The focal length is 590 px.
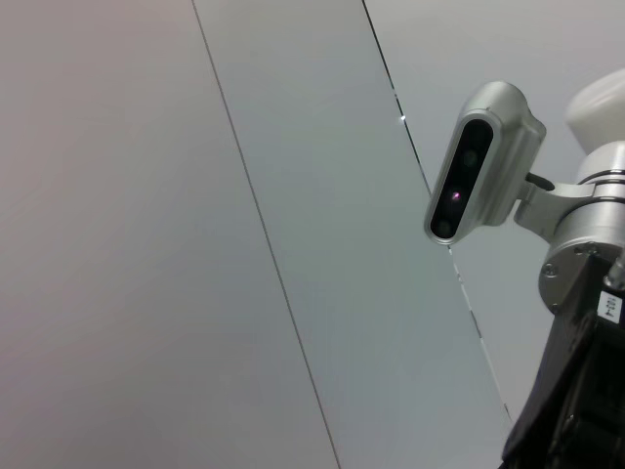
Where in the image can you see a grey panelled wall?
(244, 195)

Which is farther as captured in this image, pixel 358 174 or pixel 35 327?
pixel 358 174

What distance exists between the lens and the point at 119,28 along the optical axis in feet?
1.867

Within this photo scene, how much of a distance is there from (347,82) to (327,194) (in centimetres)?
13.0

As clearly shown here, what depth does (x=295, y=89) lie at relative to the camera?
657 mm

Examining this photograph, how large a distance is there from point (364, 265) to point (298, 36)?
0.863 feet

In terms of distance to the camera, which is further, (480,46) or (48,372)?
(480,46)

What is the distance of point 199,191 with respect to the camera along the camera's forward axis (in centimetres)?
57.0

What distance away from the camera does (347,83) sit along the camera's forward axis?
668 mm

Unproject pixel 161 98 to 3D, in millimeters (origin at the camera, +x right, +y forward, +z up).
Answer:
(-138, 574, 133)

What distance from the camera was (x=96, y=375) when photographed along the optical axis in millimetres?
465

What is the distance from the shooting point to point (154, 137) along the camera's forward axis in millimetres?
562

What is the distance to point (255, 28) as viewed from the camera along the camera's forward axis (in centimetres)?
64.7

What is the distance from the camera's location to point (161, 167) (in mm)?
557

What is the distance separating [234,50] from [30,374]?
380 mm

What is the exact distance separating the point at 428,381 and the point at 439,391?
1.8cm

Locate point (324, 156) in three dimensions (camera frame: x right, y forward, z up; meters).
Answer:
(0.021, 0.656, 0.088)
